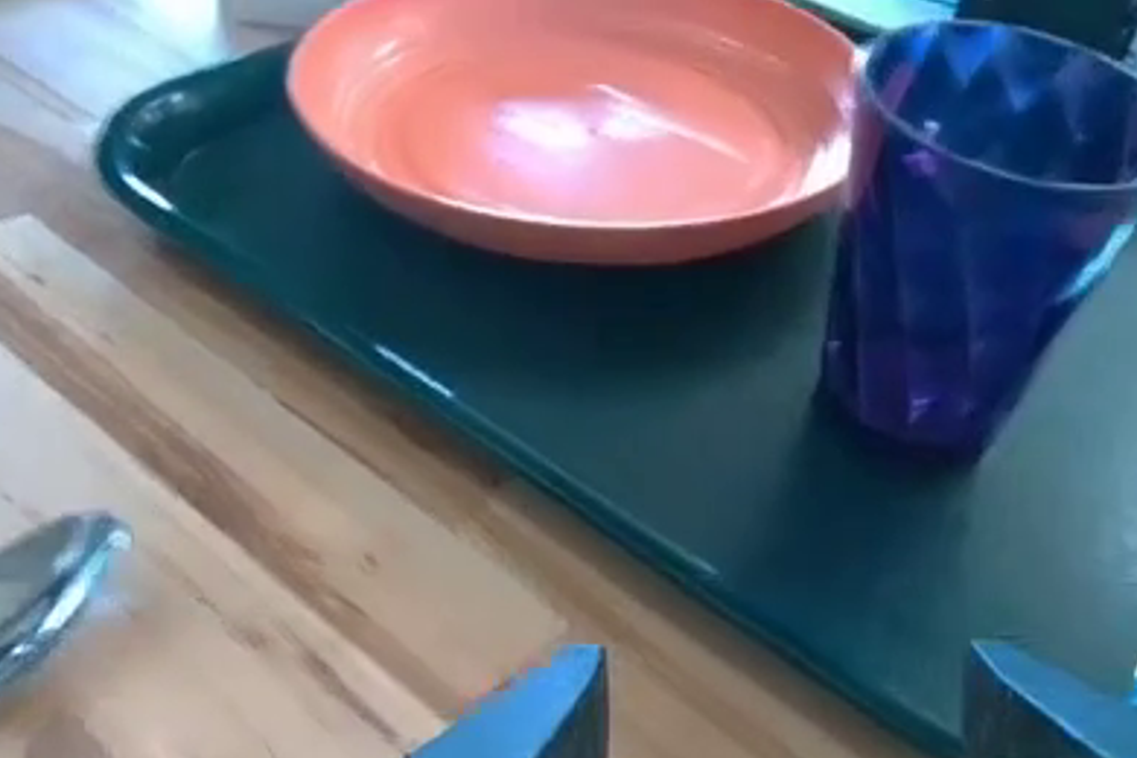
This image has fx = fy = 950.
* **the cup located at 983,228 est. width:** 3.0 inches
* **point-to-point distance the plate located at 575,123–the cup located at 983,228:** 9.4 inches
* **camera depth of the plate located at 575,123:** 16.6 inches
